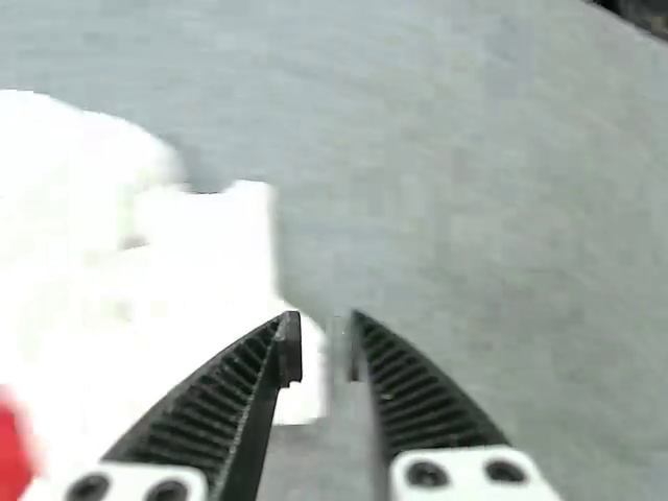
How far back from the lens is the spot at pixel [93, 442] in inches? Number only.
8.2
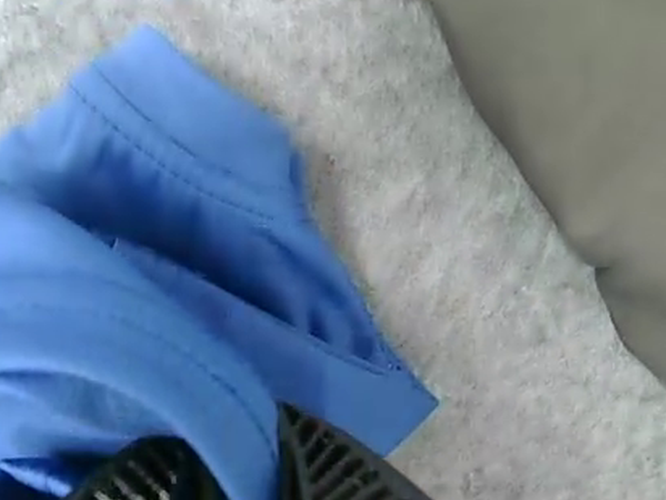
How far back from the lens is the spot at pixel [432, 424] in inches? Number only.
8.0
